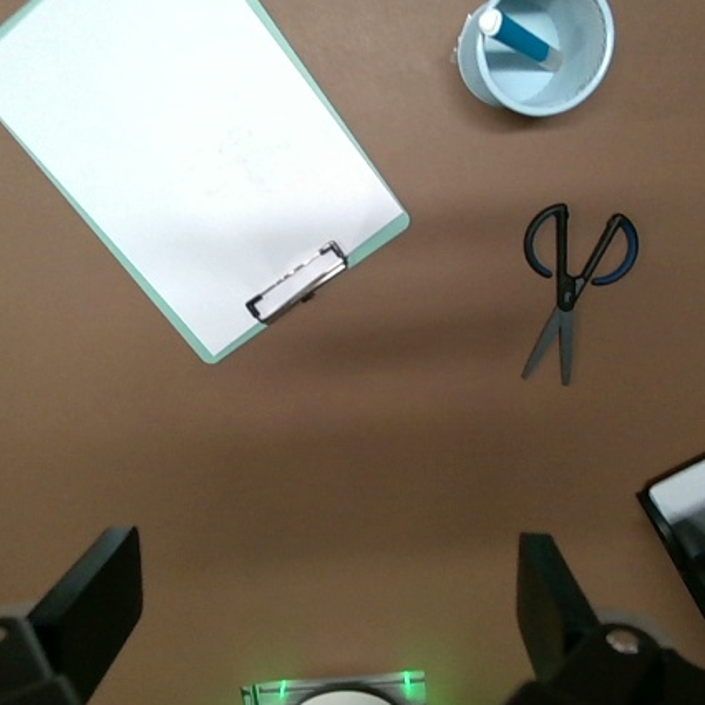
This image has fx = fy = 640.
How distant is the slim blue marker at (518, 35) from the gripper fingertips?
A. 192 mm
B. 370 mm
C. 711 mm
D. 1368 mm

B.

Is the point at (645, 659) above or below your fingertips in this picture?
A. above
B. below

B.

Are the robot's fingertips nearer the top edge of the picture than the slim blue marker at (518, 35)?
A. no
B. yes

A.

